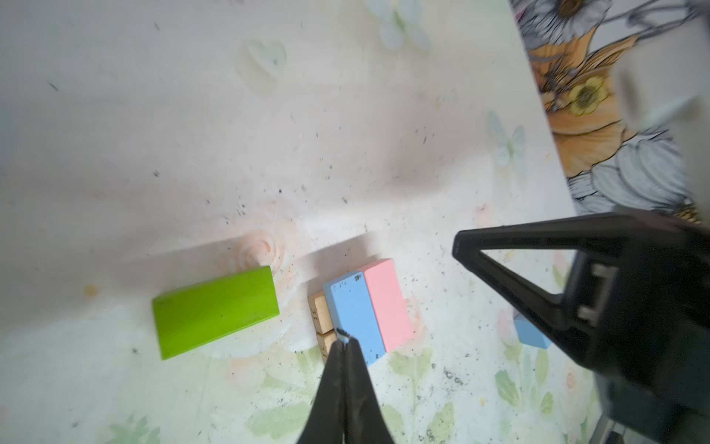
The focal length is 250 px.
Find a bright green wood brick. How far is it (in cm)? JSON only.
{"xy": [203, 312], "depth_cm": 13.5}
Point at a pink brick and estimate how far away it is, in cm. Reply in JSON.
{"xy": [381, 275], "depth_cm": 19.5}
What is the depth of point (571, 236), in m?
0.117
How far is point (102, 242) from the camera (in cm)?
14.2
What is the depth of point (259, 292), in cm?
15.0
